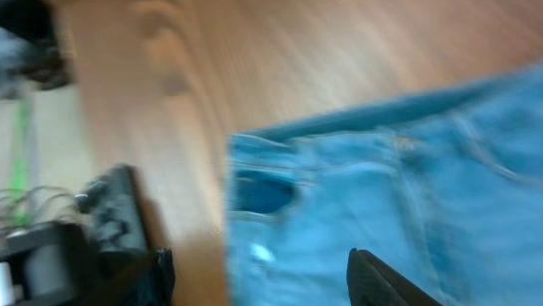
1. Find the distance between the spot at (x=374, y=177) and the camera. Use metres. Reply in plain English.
The z-distance from the camera to the spot at (x=374, y=177) is 0.343 metres.
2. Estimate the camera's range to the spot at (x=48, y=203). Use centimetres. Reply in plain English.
In this image, the depth of the spot at (x=48, y=203) is roughly 48.3 centimetres.
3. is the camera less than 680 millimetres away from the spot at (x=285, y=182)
yes
